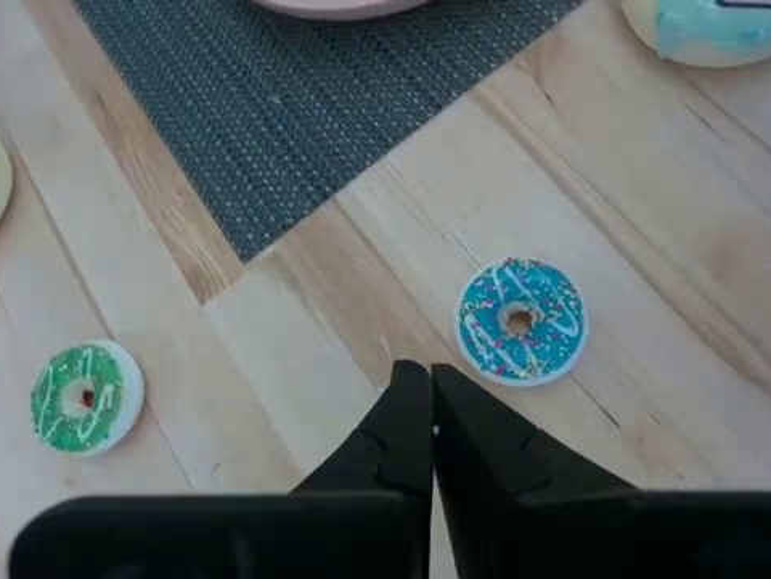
If the arm must stay on the far side of the small green donut at (90,386) from the small teal donut at (522,316), which side of the small green donut at (90,386) should it be on, right or left?
Left.
If this photo were turned upside down, would the small green donut at (90,386) show up to the right or left of the small teal donut at (522,316)?
Right.
